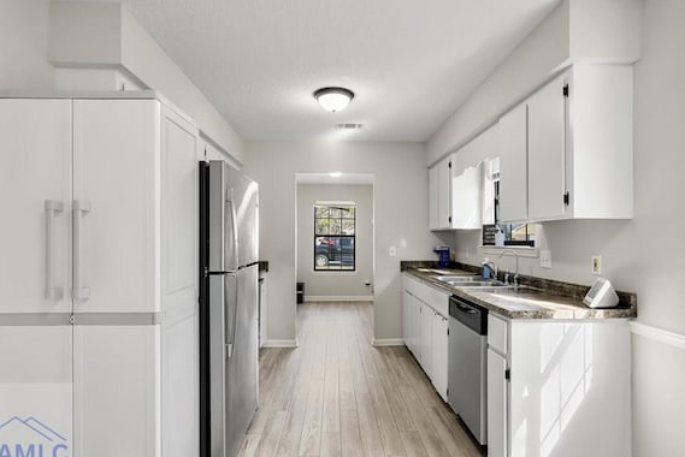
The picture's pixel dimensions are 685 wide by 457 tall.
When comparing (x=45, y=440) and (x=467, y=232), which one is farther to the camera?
(x=467, y=232)

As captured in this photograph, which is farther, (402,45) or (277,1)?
(402,45)

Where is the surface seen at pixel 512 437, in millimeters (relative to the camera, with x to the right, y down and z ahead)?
(876, 1075, 2061)

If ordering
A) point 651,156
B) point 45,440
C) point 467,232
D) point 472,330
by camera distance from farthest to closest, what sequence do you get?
point 467,232 → point 472,330 → point 651,156 → point 45,440

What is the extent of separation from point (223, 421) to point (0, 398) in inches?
39.7

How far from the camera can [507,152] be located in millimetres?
2835

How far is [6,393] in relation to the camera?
5.44 ft

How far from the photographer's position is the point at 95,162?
169 centimetres

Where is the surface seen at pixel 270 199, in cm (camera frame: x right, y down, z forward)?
(-92, -37, 521)

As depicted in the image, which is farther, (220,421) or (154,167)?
(220,421)

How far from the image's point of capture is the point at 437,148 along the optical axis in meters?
4.68

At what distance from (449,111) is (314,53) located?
1.75 metres

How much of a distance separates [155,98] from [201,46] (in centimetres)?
116

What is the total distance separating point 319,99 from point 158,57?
1307 mm

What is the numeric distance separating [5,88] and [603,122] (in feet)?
9.57

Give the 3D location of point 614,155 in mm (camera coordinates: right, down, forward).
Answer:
(1427, -381, 2113)

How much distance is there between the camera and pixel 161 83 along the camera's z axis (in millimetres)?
2703

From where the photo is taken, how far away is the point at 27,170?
5.47ft

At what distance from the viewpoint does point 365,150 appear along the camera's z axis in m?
5.26

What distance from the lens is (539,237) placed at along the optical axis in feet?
9.90

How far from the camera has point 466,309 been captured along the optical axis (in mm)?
2673

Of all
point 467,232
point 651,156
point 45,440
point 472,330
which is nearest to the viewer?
point 45,440

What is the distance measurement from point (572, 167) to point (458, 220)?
81.9 inches
